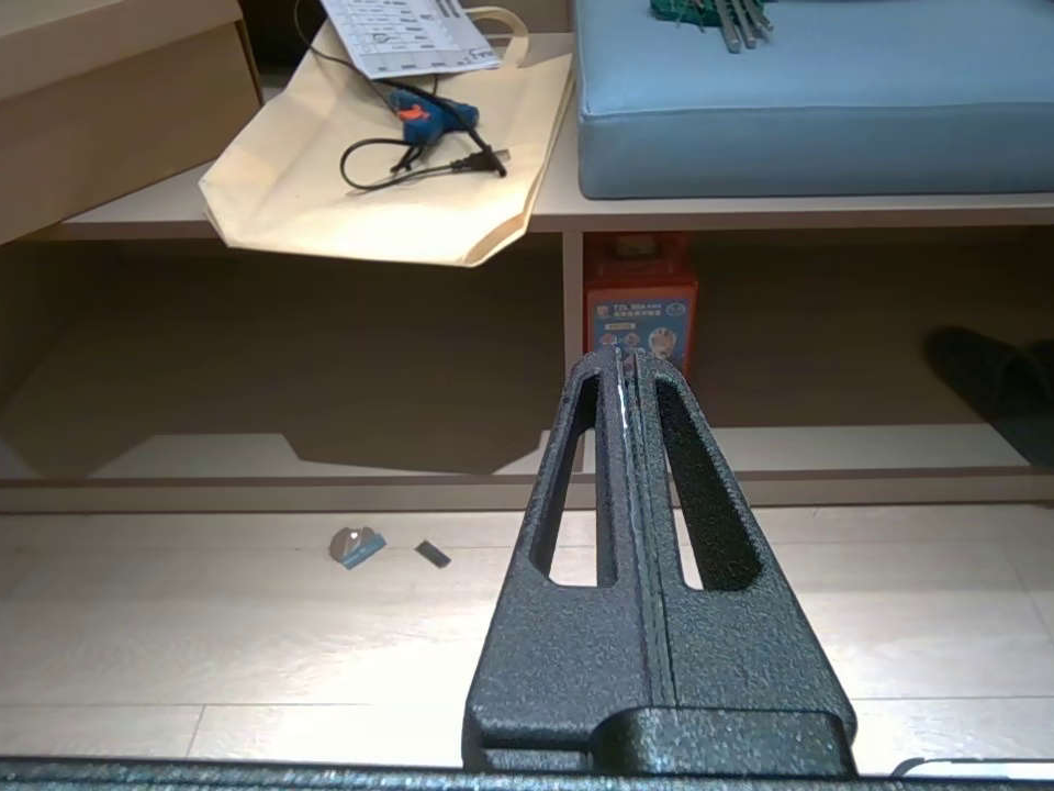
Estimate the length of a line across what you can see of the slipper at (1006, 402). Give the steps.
True span ≈ 9.8 cm
Opposite edges: (988, 422), (1039, 368)
Span in the image = √((1039 - 988)² + (422 - 368)²) = 74 px
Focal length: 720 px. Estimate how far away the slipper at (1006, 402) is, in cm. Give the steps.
Depth = focal length · true span / span in the image = 720 · 9.8 / 74 = 95.4 cm
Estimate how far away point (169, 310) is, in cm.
111.2
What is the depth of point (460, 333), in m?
1.054
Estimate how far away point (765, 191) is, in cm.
64.7
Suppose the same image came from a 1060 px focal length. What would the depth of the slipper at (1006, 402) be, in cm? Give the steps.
Depth = focal length · true span / span in the image = 1060 · 9.8 / 74 = 140.4 cm
